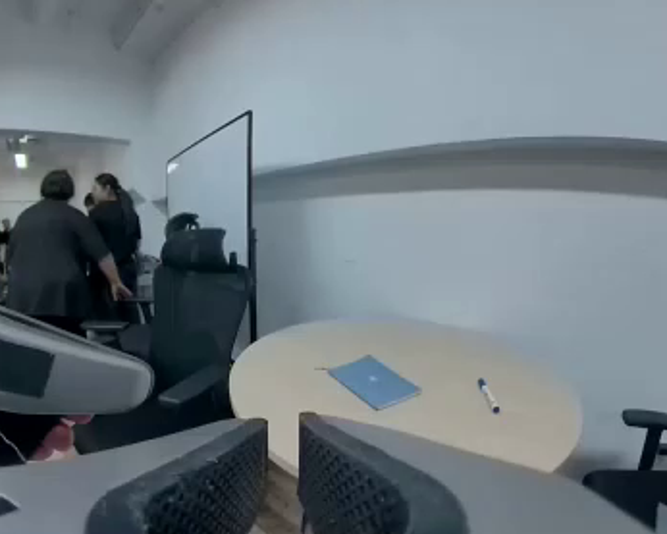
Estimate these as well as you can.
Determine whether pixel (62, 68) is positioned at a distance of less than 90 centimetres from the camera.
no

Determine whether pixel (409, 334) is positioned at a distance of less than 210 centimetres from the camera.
yes

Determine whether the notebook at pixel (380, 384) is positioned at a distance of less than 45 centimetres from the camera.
no

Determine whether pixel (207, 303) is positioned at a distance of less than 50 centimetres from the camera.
no

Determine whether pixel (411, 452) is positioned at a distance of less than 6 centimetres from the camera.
no

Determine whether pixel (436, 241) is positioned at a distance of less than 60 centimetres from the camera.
no

